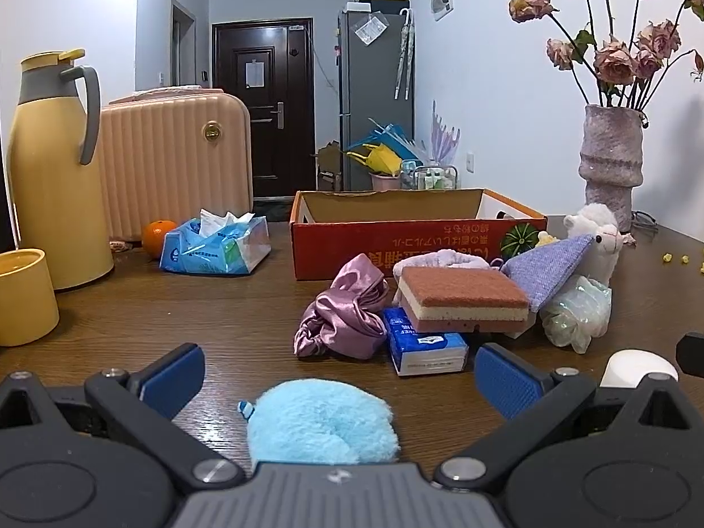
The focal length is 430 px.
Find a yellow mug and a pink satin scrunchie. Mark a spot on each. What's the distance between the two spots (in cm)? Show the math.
Yellow mug: pixel (11, 298), depth ~ 32.0 cm
Pink satin scrunchie: pixel (344, 315), depth ~ 32.5 cm
Difference in the image plane ~ 32.4 cm
Depth difference = 32.5 - 32.0 = 0.5 cm
Distance = sqrt(difference in the image plane**2 + depth difference**2) = sqrt(32.4**2 + 0.5**2) = 32.4 cm
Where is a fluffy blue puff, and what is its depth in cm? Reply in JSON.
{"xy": [324, 423], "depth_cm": 21.8}
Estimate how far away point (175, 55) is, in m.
3.532
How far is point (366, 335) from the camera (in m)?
0.330
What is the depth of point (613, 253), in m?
0.337
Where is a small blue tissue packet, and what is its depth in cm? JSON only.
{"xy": [426, 346], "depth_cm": 30.9}
